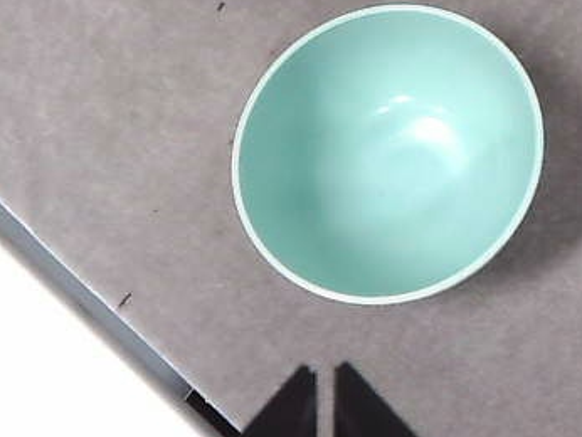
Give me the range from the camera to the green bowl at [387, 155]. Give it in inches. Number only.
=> 13.3
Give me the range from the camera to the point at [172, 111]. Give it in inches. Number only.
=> 15.3
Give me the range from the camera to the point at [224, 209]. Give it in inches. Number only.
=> 14.3
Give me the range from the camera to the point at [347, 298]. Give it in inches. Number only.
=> 11.3
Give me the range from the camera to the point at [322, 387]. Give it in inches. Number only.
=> 12.8
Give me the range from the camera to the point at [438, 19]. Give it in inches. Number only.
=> 11.5
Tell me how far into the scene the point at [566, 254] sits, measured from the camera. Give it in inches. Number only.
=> 12.0
